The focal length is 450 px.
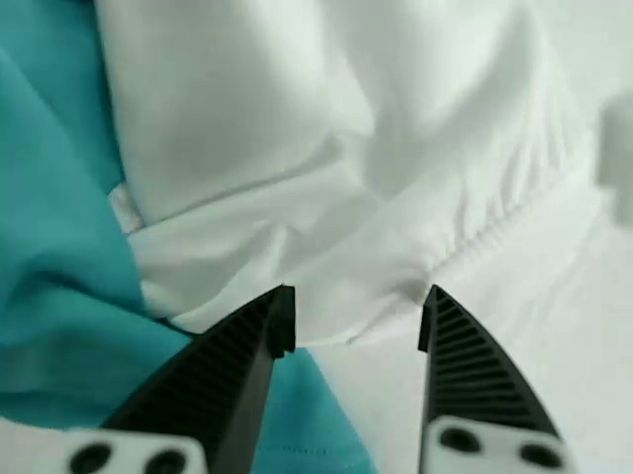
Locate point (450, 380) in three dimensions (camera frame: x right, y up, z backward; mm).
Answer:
(26, -28, -88)

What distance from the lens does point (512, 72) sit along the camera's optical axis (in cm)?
14.9

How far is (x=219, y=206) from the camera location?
0.527ft

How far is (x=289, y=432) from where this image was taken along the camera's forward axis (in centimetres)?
18.0

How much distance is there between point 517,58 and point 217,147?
10.5 cm

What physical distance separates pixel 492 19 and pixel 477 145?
0.132 ft

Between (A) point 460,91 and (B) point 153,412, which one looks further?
(A) point 460,91

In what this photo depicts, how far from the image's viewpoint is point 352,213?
16.5 centimetres

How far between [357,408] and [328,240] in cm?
7.6

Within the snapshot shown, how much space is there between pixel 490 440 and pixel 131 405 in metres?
0.063

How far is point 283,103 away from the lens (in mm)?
149

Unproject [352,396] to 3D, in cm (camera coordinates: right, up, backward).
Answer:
(1.5, -6.6, -18.8)

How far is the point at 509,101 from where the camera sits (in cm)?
15.1

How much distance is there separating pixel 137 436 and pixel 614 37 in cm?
17.5

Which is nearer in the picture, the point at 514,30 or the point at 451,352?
the point at 451,352

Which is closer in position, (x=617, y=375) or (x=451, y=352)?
(x=451, y=352)

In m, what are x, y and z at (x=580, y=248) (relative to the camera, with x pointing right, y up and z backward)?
(0.097, -0.003, -0.165)

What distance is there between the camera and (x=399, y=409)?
0.621ft

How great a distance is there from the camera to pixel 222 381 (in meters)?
0.089

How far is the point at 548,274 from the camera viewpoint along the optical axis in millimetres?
168

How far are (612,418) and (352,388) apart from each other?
4.32 inches
